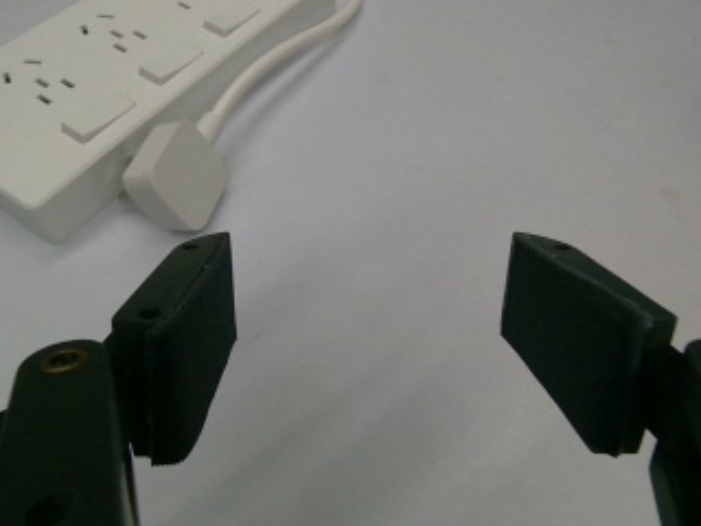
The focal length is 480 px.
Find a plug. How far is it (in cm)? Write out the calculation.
Location: (176, 169)
Edge pixels: (153, 217), (205, 136)
Span in the image = √((205 − 153)² + (217 − 136)²) = 96 px
Actual span ≈ 3.9 cm
Depth = focal length × actual span / span in the image = 480 × 3.9 / 96 = 19.5 cm
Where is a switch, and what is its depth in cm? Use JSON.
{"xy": [93, 119], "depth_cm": 19.5}
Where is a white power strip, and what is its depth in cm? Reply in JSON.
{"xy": [33, 123], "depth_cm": 19.5}
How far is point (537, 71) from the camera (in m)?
0.272
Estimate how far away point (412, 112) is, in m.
0.246
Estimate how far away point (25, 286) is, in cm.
18.4
